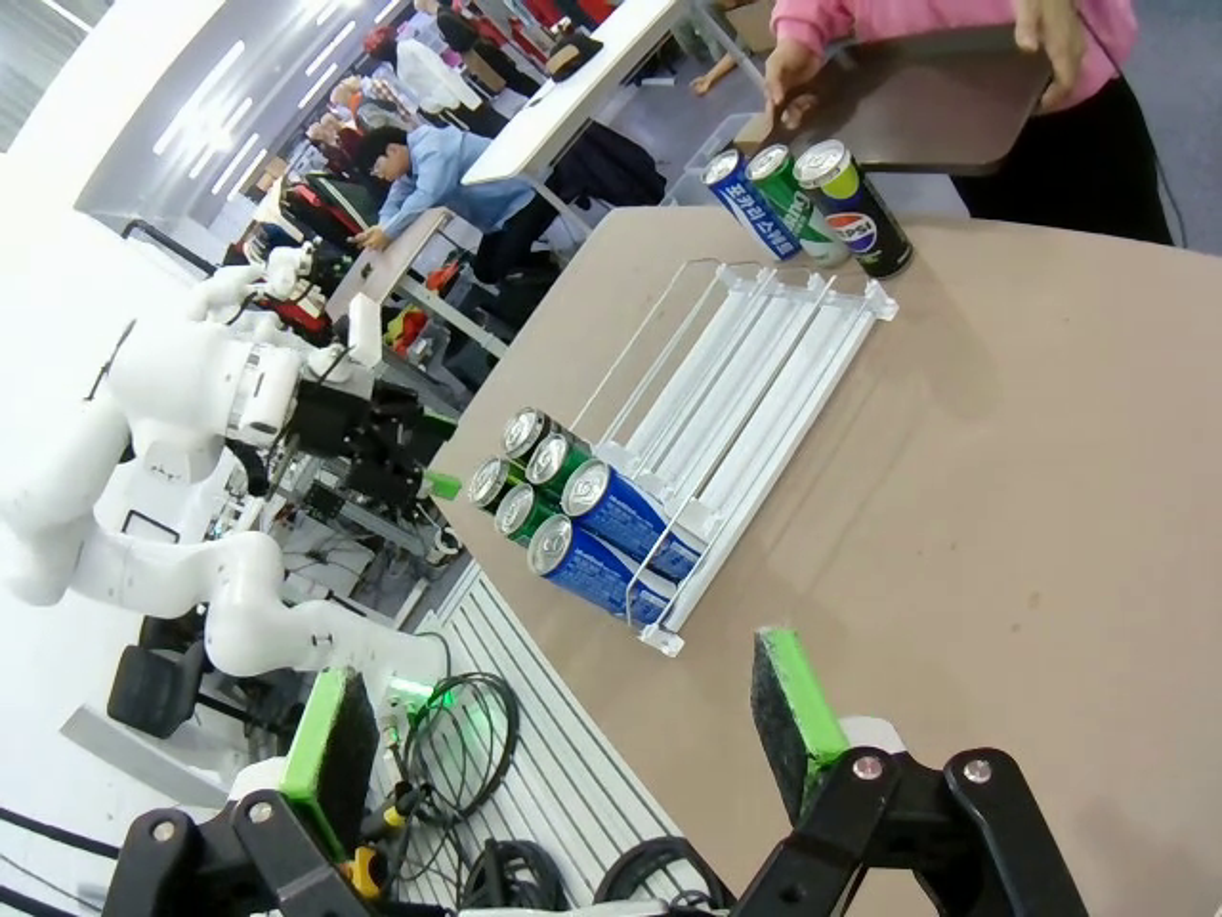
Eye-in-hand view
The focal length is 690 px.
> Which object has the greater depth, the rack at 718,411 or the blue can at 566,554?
The rack is more distant.
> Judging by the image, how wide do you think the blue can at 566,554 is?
Somewhere near 48mm.
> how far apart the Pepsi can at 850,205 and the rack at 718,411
approx 244mm
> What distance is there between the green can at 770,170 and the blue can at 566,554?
About 421mm.
